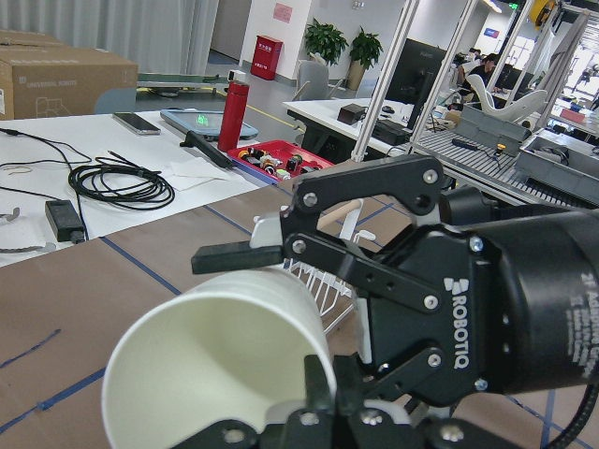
What's the range from the camera to the point at <179, 150>? Report lengths in centimetres. Number only.
Answer: 131.6
By how much does the camera's distance to the point at <228, 161> exceed its distance to the point at <82, 322>? Report lengths in centimetres. Number only.
Answer: 72.8
Check whether the point at <181, 175> lies at a greater depth than the point at <67, 412>.
Answer: Yes.
